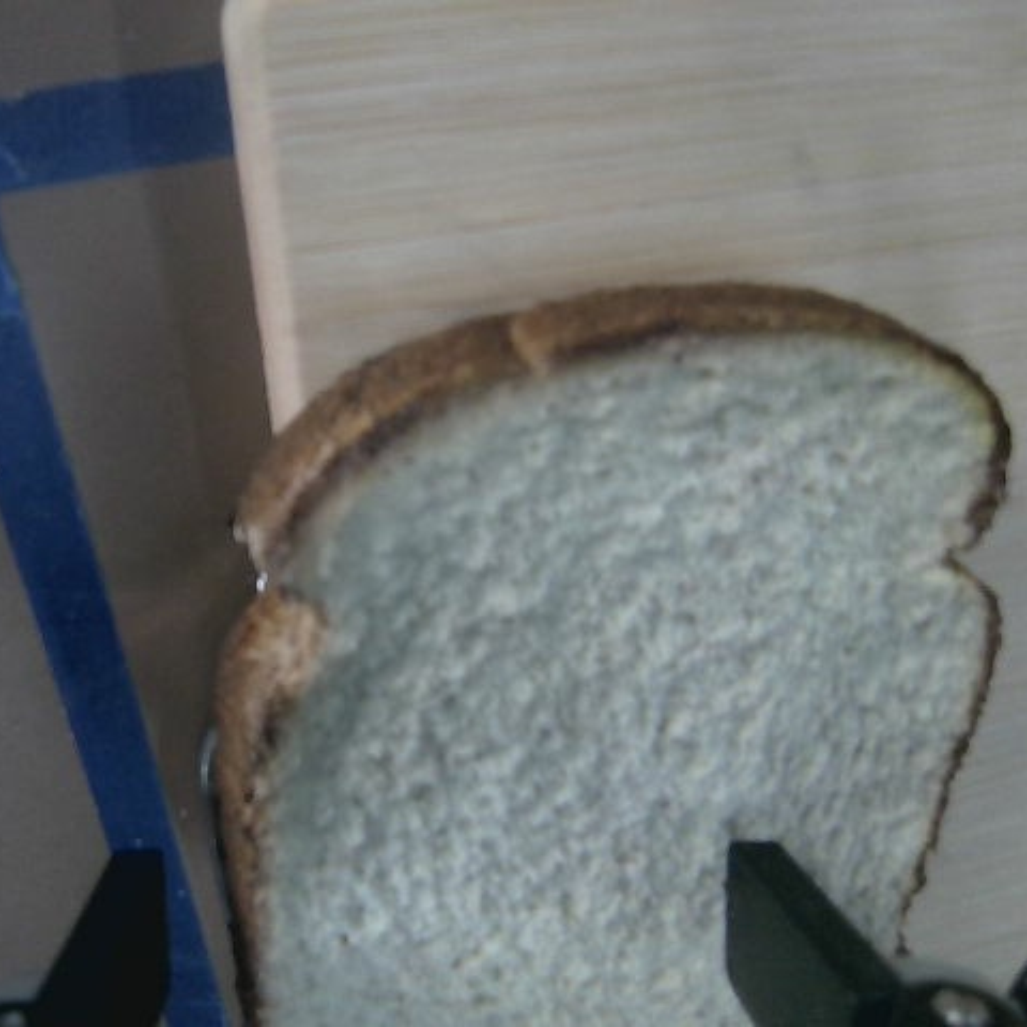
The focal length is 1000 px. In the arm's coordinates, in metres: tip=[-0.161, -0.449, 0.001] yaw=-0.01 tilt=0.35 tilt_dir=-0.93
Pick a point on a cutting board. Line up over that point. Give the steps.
Cutting board: pixel (454, 159)
Going straight down, the gripper lands at: (439, 871)
Gap right in the image ~ -0.004 m
Gap up in the image ~ 0.109 m
Image right, in the arm's axes = (cos(yaw), sin(yaw)) = (cos(-0.01), sin(-0.01)) = (1.000, -0.010)
Image up, in the arm's axes = (-sin(yaw), cos(yaw)) = (0.010, 1.000)
Move = gap right * image right + gap up * image up = -0.004 * (1.000, -0.010) + 0.109 * (0.010, 1.000) = (-0.003, 0.109) m
New position = tip + move = (-0.161, -0.449) + (-0.003, 0.109) = (-0.164, -0.340) m
Distance to move = sqrt((-0.003)**2 + 0.109**2) = 0.109 m
Lined up before moving (within 0.02 m)? 0.109 >= 0.02, so no
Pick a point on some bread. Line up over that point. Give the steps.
Bread: pixel (615, 604)
Going straight down, the gripper lands at: (439, 871)
Gap right in the image ~ 0.013 m
Gap up in the image ~ 0.060 m
Image right, in the arm's axes = (cos(yaw), sin(yaw)) = (cos(-0.01), sin(-0.01)) = (1.000, -0.010)
Image up, in the arm's axes = (-sin(yaw), cos(yaw)) = (0.010, 1.000)
Move = gap right * image right + gap up * image up = 0.013 * (1.000, -0.010) + 0.060 * (0.010, 1.000) = (0.014, 0.060) m
New position = tip + move = (-0.161, -0.449) + (0.014, 0.060) = (-0.147, -0.389) m
Distance to move = sqrt(0.014**2 + 0.060**2) = 0.062 m
Lined up before moving (within 0.02 m)? 0.062 >= 0.02, so no
